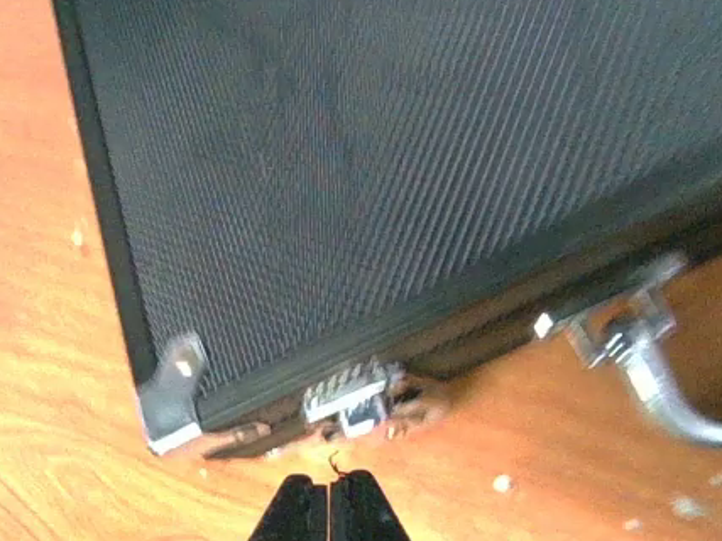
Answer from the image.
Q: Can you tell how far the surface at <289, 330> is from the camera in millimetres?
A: 142 mm
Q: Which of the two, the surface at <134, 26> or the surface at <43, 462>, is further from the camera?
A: the surface at <43, 462>
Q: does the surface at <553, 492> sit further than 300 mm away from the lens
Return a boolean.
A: false
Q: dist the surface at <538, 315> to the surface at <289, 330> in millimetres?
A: 56 mm
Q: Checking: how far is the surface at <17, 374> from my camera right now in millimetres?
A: 256 mm
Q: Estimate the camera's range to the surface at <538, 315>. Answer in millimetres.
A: 151 mm
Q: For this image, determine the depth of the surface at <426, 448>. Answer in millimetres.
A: 185 mm
